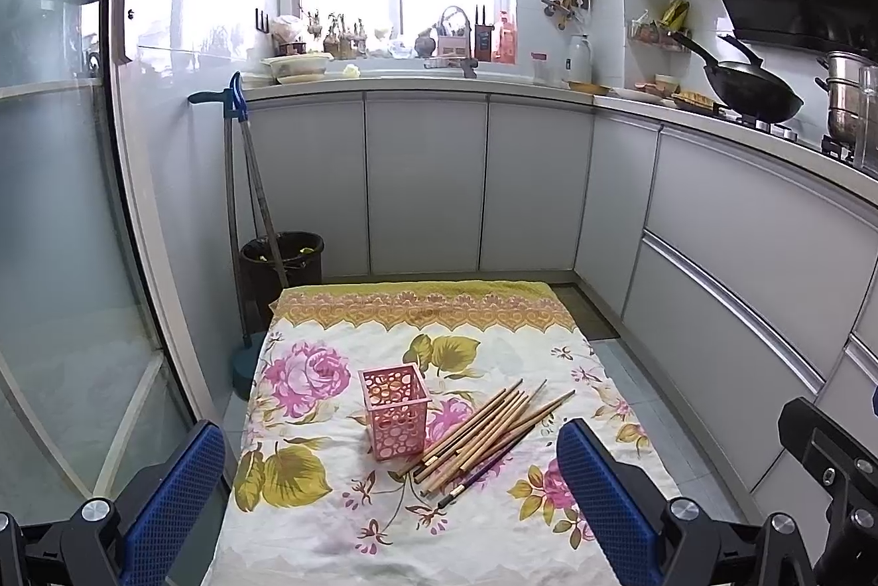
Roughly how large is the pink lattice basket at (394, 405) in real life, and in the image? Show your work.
True span ≈ 11.8 cm
Edge pixels: (391, 367), (406, 455)
Span in pixels = √((406 - 391)² + (455 - 367)²) = 89 px
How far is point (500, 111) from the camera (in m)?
1.191
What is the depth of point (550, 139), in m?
1.241
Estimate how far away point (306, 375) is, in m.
0.650
